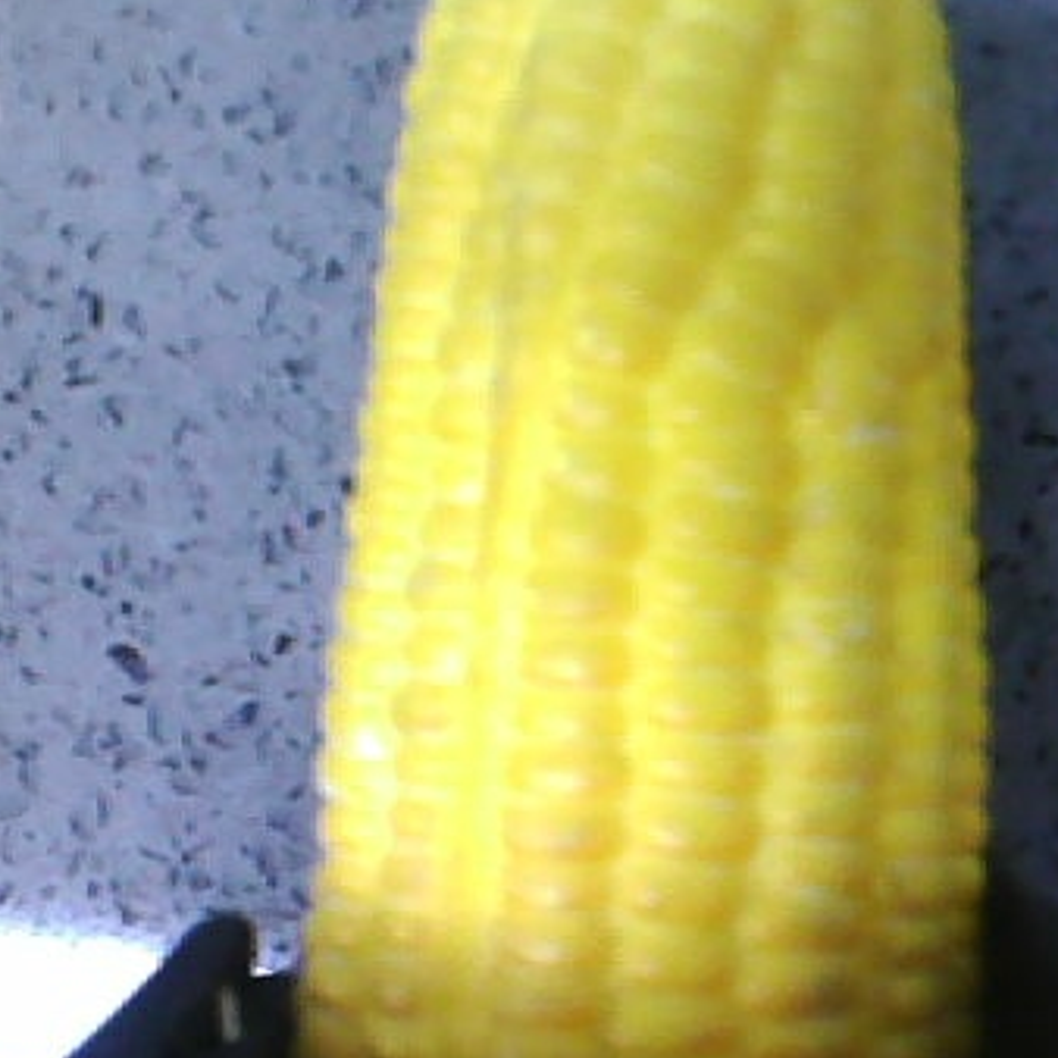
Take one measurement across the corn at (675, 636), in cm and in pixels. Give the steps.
Actual span ≈ 4.3 cm
Edges: (341, 630), (982, 642)
Span in the image = √((982 - 341)² + (642 - 630)²) = 641 px
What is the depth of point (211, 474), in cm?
14.8
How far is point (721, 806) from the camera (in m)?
0.090
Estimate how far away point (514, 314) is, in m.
0.102
